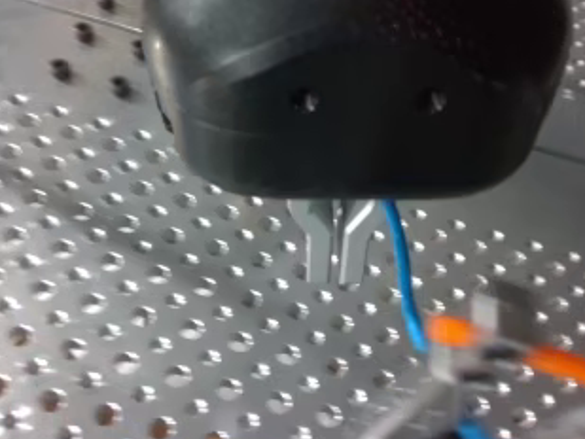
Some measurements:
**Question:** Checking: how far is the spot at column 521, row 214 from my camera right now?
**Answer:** Roughly 29.9 centimeters from the viewpoint.

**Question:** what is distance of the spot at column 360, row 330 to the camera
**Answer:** The camera is 24.4 centimeters from the spot at column 360, row 330.

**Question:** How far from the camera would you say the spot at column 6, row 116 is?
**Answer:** About 27.1 centimeters from the camera.

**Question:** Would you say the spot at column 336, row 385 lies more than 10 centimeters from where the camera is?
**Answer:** yep

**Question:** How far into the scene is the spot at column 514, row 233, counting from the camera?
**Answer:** 29.1 centimeters or so.

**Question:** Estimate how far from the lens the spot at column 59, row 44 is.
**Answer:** 30.3 centimeters.

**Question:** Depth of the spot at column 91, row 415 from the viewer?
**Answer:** Its depth is about 20.5 centimeters.

